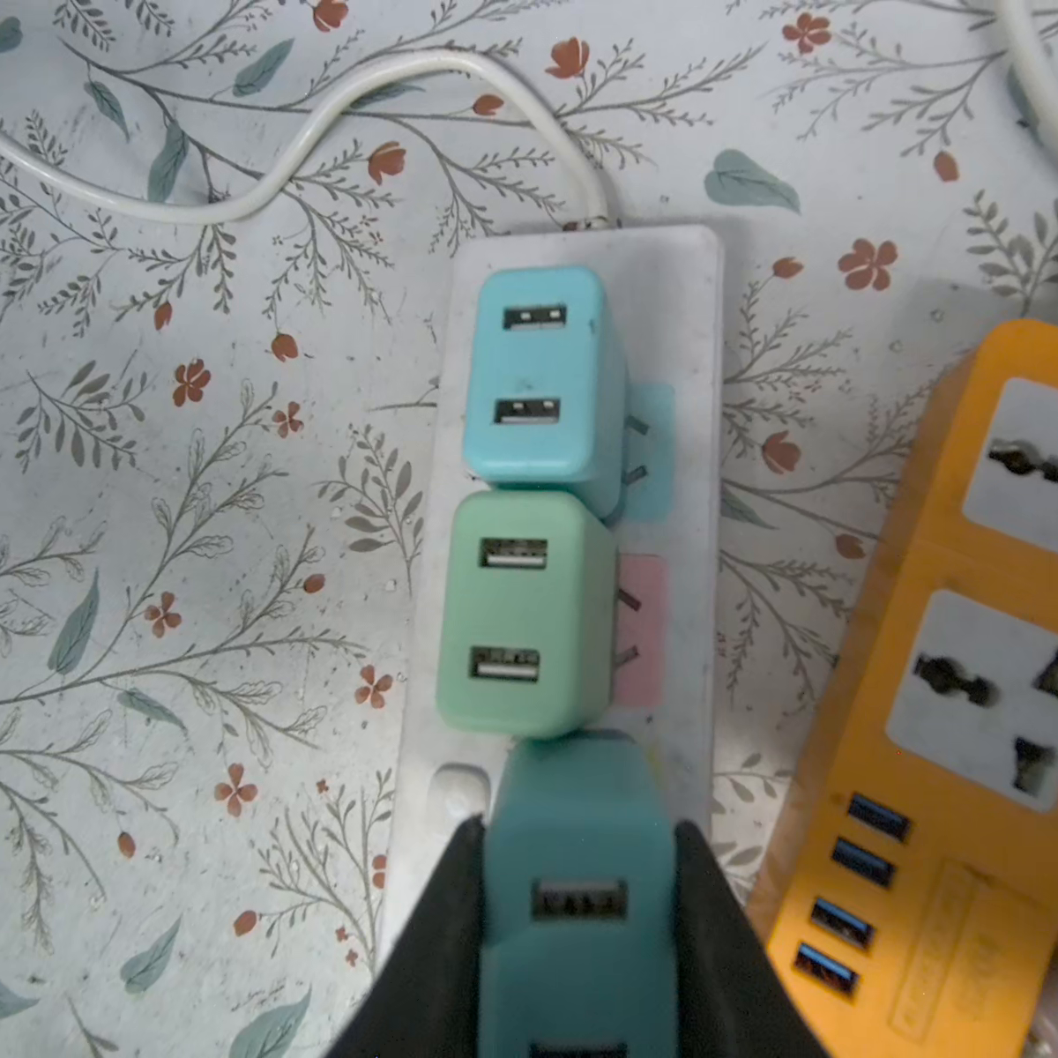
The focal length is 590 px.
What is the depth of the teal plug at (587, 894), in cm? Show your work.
True span ~ 2.5 cm
Endpoints: (485, 894), (674, 894)
Apparent span = 674 - 485 = 189 px
Depth = focal length * true span / apparent span = 590 * 2.5 / 189 = 7.8 cm
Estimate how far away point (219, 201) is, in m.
0.234
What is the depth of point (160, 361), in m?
0.225
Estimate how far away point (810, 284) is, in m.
0.182
